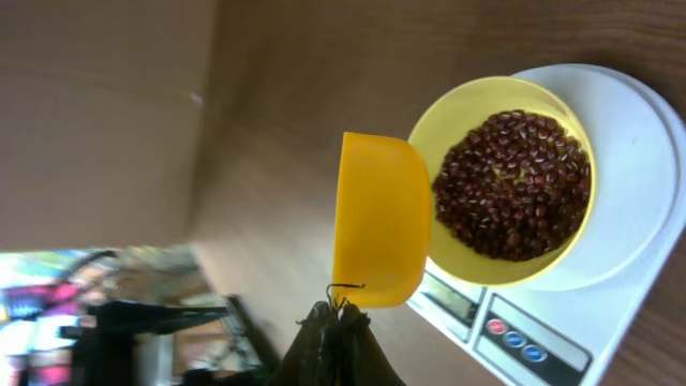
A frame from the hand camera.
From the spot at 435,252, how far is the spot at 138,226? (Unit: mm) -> about 871 mm
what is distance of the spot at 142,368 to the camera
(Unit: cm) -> about 24.6 cm
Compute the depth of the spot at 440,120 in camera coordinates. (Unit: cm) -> about 23.3 cm
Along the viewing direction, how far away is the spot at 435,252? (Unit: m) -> about 0.230 m
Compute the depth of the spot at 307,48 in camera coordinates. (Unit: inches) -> about 19.7 in
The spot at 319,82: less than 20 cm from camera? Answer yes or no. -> no
